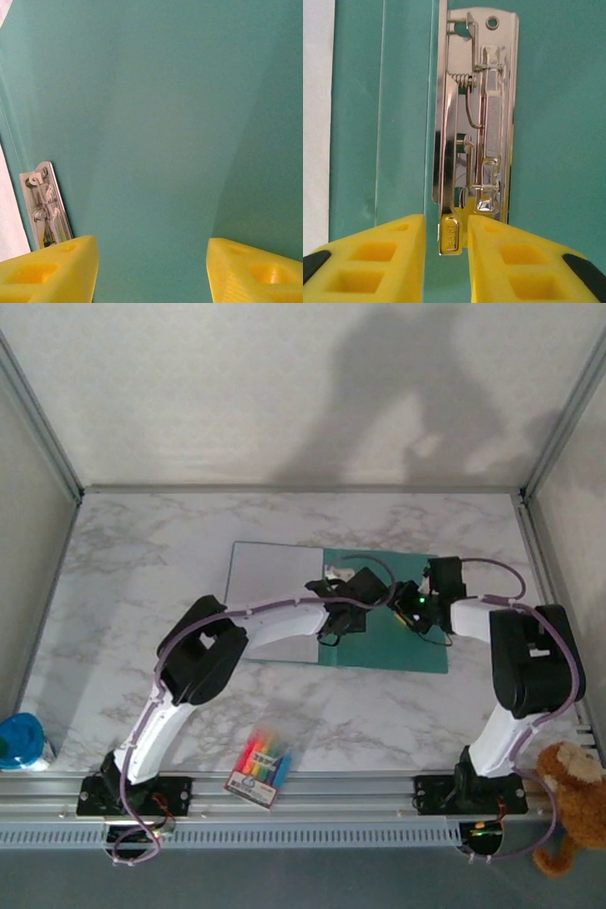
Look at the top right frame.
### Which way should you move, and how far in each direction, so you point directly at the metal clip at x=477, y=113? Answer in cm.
Adjust 1.2cm to the right and 3.7cm up.

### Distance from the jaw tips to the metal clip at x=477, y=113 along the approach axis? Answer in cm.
Roughly 2.4cm.

